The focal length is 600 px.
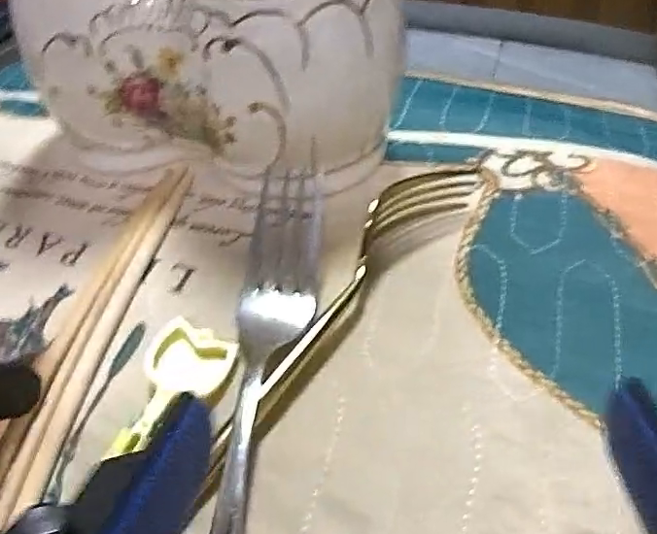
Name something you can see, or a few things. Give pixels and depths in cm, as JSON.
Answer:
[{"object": "silver fork", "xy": [248, 395], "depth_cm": 16.6}, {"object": "gold fork", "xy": [374, 230], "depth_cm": 21.3}, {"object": "cream double ceramic holder", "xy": [209, 55], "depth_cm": 19.1}, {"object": "yellow-green spoon", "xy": [180, 366], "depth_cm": 17.7}]

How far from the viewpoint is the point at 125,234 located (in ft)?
0.739

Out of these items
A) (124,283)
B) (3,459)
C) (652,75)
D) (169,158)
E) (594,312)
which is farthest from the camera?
(652,75)

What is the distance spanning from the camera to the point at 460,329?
181 mm

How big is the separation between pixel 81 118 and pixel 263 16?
10.0cm

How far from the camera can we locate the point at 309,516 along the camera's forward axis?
14.0 cm

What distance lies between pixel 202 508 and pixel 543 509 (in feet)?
0.282

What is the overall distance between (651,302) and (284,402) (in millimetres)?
123

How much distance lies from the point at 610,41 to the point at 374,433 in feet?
5.252

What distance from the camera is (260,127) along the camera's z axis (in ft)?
0.665

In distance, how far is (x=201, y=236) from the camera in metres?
0.222

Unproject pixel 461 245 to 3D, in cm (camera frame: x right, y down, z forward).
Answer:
(4.7, -0.8, 20.9)

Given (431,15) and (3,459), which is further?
(431,15)

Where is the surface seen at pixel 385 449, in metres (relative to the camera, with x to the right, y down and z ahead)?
(0.014, 0.048, 0.153)

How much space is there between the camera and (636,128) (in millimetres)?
253

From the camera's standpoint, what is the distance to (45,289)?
205 mm

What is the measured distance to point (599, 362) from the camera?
16.5 centimetres

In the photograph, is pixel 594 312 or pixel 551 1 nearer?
pixel 594 312
